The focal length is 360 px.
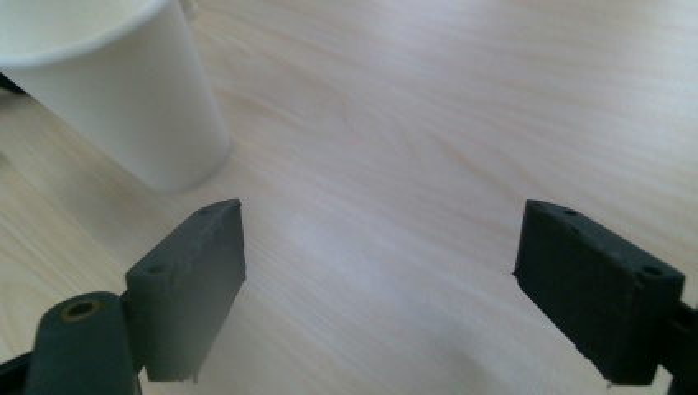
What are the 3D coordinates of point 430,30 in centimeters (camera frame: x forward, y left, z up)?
(25.3, -5.8, 11.8)

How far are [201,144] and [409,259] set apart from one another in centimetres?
11.7

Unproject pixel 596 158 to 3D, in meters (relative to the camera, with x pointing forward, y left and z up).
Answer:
(0.181, -0.127, 0.020)

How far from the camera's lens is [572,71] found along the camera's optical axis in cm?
21.8

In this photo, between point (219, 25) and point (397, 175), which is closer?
point (397, 175)

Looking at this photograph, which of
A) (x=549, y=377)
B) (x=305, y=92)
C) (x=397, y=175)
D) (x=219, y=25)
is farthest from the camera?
(x=219, y=25)

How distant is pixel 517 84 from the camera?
0.710ft

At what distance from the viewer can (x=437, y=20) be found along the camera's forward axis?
259mm

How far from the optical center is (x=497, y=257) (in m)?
0.16

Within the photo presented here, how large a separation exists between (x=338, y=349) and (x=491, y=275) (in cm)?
7.3

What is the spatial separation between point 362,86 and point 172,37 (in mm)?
119

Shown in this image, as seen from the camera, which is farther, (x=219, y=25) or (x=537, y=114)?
(x=219, y=25)

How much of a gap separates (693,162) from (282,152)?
0.21 meters

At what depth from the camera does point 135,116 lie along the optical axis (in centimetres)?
14.7

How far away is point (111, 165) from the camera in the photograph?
20.9 cm

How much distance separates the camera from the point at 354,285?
158 mm

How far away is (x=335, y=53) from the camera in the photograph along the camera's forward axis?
250 mm
